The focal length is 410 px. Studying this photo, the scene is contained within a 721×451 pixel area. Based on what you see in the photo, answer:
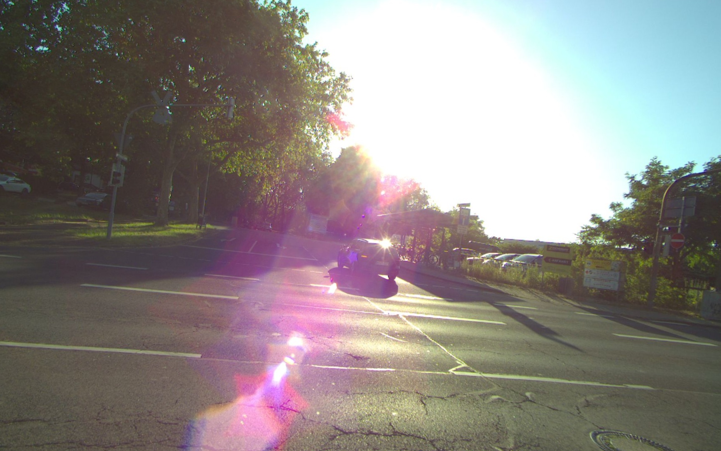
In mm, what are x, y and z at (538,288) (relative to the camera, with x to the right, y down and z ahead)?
(8743, 2956, 20262)

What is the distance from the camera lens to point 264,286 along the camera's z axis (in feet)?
34.4

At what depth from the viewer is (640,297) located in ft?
64.7

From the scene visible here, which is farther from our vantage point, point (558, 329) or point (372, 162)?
point (372, 162)

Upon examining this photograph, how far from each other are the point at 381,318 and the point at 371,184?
48.3 m

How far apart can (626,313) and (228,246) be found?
63.4 feet

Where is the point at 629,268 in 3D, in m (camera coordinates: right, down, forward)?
(12.84, 2.02, 19.88)

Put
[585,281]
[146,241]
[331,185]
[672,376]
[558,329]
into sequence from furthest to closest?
[331,185]
[585,281]
[146,241]
[558,329]
[672,376]

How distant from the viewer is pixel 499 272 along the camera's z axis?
21807mm

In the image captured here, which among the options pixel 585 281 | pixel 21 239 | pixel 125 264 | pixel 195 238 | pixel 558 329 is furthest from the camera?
pixel 195 238

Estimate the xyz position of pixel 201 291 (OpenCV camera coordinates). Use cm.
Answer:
(-342, 135, 864)

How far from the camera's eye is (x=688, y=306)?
2038cm

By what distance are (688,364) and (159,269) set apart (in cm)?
1240

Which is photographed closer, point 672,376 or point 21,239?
point 672,376

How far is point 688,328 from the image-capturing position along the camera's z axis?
13.9 meters

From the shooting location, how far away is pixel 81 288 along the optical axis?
7282 mm

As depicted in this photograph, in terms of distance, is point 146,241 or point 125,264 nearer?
point 125,264

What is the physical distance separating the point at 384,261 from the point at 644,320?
938 centimetres

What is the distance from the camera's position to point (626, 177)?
77.2 ft

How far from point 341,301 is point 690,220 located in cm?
1702

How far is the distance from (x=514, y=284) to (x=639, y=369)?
13983 mm

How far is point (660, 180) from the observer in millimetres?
22432

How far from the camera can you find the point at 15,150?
46.4 metres
